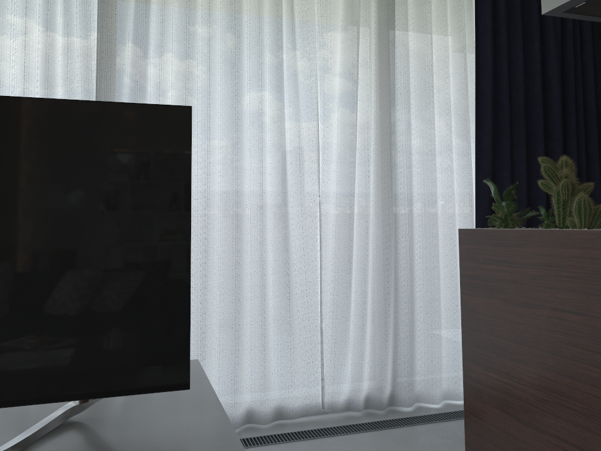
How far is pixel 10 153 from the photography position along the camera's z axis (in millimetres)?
1272

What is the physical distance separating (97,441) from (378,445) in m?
1.58

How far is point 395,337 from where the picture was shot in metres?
3.05

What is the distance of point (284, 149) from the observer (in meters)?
2.80

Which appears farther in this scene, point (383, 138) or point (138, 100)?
point (383, 138)

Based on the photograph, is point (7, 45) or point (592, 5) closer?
point (592, 5)

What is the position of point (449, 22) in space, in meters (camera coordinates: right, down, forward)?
(0.87, -1.19, 3.17)

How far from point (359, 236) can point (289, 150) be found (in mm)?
596

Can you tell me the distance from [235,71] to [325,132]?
57 centimetres

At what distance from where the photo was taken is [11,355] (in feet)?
4.19

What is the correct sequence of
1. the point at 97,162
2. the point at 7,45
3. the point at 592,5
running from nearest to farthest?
1. the point at 97,162
2. the point at 592,5
3. the point at 7,45

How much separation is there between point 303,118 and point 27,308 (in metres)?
1.88

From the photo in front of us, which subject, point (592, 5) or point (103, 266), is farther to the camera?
point (592, 5)

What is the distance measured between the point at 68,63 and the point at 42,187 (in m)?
1.49

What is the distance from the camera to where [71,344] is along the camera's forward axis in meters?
1.31

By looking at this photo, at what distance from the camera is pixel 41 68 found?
2541 millimetres

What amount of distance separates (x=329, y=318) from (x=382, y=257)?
43cm

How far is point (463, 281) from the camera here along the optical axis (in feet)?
7.50

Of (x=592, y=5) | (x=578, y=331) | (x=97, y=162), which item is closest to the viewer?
(x=97, y=162)

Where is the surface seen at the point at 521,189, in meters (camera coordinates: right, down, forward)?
(1.28, -0.21, 3.19)

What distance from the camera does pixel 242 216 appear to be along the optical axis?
277cm

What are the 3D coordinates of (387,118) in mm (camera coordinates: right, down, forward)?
(476, -582, 2985)

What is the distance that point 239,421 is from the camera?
2.76m
